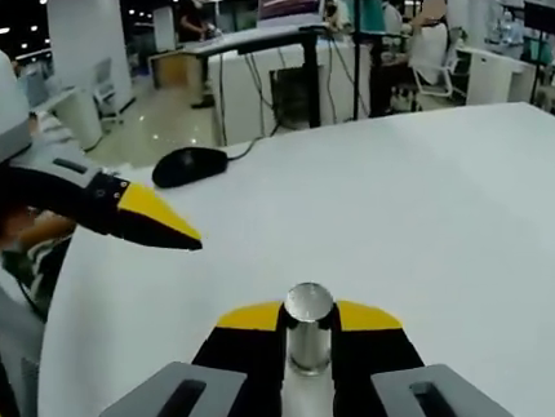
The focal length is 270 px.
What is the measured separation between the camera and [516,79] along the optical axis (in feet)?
7.105

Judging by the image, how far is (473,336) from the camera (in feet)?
0.477

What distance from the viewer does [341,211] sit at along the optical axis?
27.8 centimetres

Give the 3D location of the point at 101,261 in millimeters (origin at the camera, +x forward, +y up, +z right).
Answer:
(247, -61, -190)

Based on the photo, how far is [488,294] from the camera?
167 millimetres

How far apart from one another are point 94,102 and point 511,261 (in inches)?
143.95

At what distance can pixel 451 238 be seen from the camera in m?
0.224

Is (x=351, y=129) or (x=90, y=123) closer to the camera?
(x=351, y=129)

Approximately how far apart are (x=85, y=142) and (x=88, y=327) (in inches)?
118.93

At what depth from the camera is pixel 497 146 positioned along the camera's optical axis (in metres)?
0.357

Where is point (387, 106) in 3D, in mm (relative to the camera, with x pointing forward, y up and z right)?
(1996, 827, 897)

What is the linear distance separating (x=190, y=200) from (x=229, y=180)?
0.193 ft

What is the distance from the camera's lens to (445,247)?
8.57 inches

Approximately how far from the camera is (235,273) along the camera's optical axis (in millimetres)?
228

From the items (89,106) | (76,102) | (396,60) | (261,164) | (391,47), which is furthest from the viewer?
(391,47)

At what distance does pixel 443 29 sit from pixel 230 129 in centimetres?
182.0

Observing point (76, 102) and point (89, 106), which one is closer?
point (76, 102)

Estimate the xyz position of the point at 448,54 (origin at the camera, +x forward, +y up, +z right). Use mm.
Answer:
(1571, 1177, 1316)

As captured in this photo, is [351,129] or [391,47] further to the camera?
[391,47]

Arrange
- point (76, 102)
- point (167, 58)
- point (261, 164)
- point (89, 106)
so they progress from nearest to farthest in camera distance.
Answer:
1. point (261, 164)
2. point (76, 102)
3. point (89, 106)
4. point (167, 58)

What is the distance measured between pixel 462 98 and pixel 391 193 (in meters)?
3.552

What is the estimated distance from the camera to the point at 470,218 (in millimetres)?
239

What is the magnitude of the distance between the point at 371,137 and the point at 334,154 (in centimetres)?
8.4
